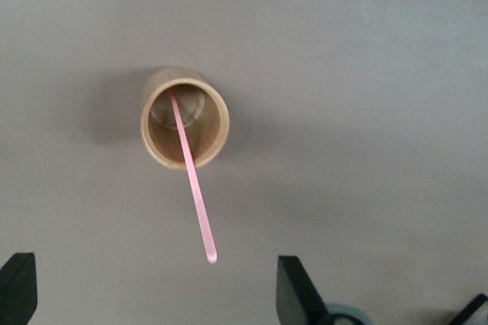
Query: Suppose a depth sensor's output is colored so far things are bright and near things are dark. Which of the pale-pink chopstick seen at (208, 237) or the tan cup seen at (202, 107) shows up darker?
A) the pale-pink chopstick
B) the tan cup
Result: A) the pale-pink chopstick
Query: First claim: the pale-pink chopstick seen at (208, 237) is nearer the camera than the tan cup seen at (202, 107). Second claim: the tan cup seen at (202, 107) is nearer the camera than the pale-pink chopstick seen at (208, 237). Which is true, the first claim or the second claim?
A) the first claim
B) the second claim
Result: A) the first claim
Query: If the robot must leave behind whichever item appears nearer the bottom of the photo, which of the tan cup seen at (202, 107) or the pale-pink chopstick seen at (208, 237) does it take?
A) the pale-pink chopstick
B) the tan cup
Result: B) the tan cup
